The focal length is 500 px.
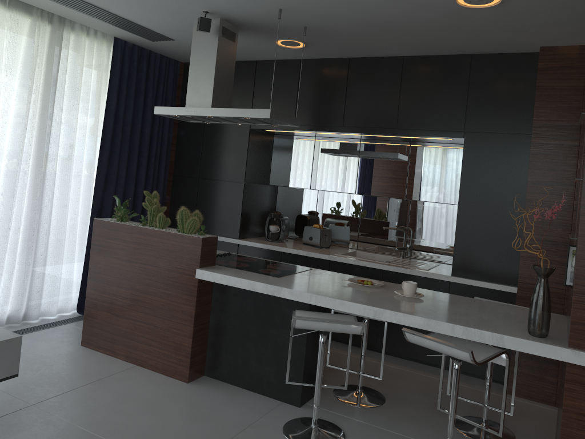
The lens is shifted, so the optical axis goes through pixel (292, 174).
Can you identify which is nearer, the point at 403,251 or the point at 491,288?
the point at 491,288

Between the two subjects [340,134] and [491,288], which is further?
[340,134]

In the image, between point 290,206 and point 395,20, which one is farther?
point 290,206

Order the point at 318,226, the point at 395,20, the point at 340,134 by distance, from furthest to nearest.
the point at 318,226
the point at 340,134
the point at 395,20

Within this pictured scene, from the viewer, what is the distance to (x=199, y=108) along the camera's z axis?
3.69m

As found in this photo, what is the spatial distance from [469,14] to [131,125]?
3.24 metres

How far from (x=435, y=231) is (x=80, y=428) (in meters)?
3.35

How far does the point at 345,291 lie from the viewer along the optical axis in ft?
10.0

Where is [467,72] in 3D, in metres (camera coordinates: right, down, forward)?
(1.41, -0.82, 4.07)

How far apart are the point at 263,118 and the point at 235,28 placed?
0.93 metres

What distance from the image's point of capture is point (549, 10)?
299 cm

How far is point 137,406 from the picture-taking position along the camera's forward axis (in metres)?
2.94

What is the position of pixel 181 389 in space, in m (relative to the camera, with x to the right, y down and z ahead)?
(-0.71, 1.37, 3.22)

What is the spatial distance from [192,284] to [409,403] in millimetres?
1643

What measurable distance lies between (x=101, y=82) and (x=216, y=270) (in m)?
2.32

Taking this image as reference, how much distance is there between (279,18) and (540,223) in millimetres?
2356

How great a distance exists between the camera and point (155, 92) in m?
5.17

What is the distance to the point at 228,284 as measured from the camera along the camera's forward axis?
318 centimetres

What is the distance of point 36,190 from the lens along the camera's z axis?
4.16 m

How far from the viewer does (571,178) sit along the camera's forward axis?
140 inches

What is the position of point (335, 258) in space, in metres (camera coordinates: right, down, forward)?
(0.38, 0.74, 4.48)

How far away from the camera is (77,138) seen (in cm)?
452

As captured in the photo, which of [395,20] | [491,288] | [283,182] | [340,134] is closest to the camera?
[395,20]
